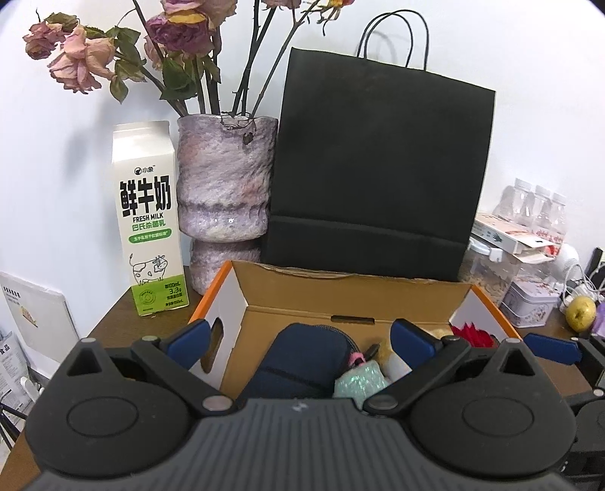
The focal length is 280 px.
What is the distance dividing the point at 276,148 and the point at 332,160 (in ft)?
0.203

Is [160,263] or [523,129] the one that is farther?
[523,129]

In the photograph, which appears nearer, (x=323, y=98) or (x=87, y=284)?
(x=323, y=98)

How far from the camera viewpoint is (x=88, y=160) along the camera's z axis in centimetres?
39.2

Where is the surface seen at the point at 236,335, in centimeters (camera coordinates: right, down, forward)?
(-7.1, 9.3, 29.7)

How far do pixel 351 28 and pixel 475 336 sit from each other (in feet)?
1.358

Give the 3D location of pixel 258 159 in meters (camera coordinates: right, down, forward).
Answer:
(-0.046, -0.102, 0.296)

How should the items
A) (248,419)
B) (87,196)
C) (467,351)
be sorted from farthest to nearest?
(87,196), (467,351), (248,419)

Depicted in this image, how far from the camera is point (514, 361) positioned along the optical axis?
0.236 ft

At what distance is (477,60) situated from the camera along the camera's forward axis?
0.307m

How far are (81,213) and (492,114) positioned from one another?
69.0 cm

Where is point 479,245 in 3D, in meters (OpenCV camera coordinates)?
(0.236, -0.009, 0.319)

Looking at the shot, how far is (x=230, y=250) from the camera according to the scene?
33.7 centimetres

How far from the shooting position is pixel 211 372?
8.77 inches

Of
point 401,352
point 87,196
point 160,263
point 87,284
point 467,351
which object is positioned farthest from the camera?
point 87,284

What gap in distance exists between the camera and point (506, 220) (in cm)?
37.8

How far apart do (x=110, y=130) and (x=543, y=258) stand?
704 millimetres

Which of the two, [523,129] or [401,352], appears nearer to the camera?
[401,352]

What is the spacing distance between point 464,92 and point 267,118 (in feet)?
0.745

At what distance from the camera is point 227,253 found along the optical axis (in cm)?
33.6

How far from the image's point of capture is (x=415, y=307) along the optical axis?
341 mm

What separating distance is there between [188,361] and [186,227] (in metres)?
0.228

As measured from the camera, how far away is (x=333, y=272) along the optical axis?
0.329 m
